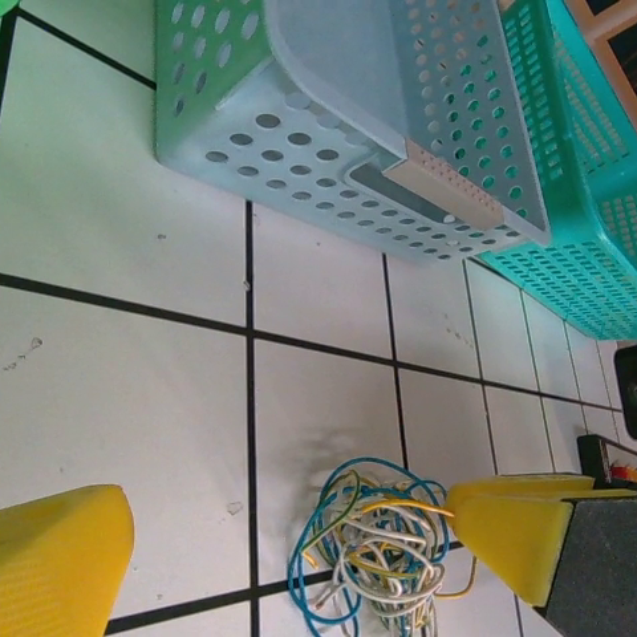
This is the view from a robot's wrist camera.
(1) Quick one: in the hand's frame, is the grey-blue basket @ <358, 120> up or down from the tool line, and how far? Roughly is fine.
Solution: Up by 5cm
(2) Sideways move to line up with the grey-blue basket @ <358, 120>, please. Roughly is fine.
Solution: Left by 1cm
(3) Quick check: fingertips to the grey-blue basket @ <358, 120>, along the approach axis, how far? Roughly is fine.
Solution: Approximately 12cm
